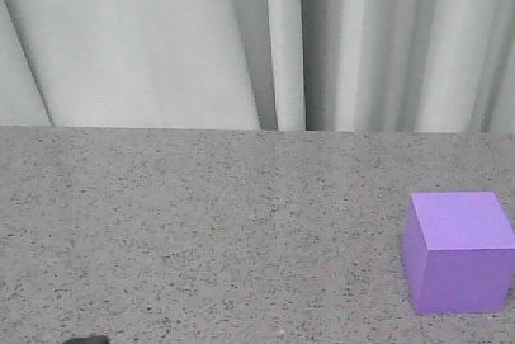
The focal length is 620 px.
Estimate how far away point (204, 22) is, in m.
0.541
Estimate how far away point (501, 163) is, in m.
0.578
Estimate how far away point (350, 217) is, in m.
0.508
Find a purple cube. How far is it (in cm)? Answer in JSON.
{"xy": [461, 251], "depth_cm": 39.3}
